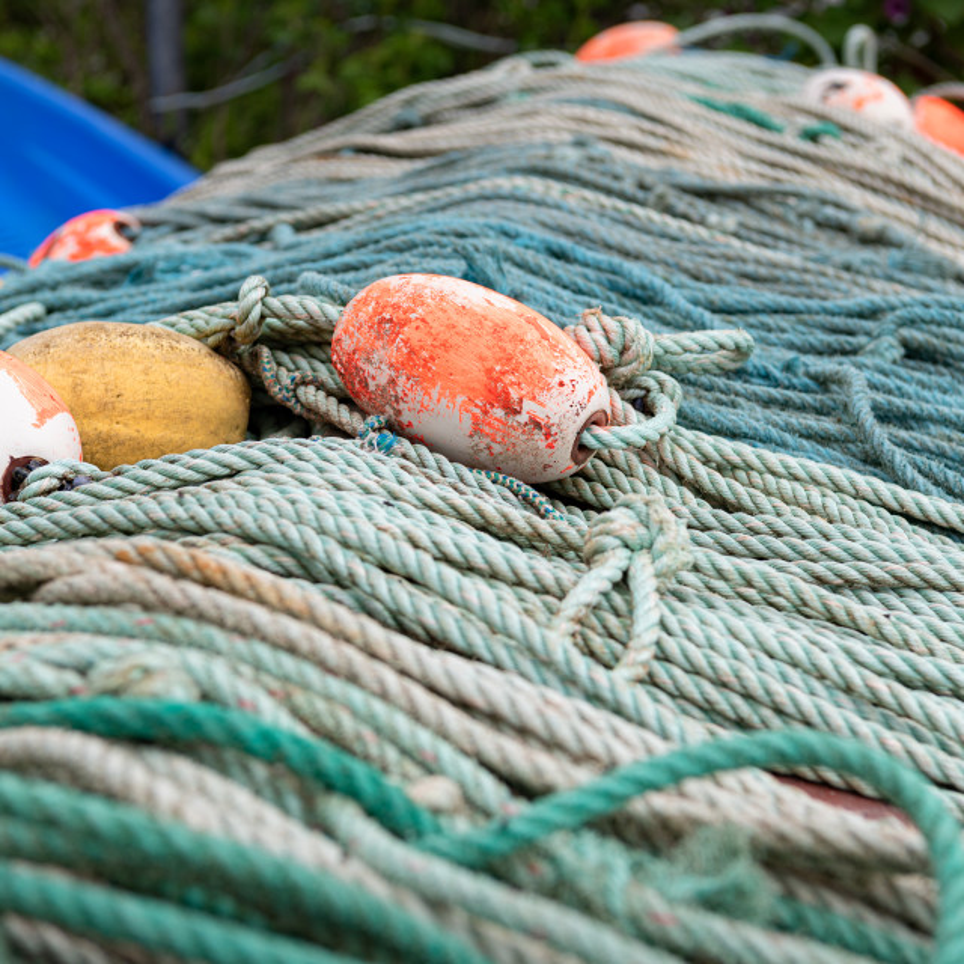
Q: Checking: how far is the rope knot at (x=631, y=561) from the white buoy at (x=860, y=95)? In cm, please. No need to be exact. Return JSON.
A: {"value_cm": 82}
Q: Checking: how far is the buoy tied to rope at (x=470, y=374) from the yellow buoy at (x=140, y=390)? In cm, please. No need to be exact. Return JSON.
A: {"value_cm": 19}
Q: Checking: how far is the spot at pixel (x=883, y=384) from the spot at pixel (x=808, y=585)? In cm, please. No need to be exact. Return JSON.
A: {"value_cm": 23}
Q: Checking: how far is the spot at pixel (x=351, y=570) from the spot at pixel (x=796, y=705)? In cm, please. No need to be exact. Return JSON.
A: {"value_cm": 22}
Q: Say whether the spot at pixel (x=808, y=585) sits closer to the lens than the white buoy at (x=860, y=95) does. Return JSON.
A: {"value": true}
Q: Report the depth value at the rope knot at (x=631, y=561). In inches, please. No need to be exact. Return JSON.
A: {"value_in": 29}
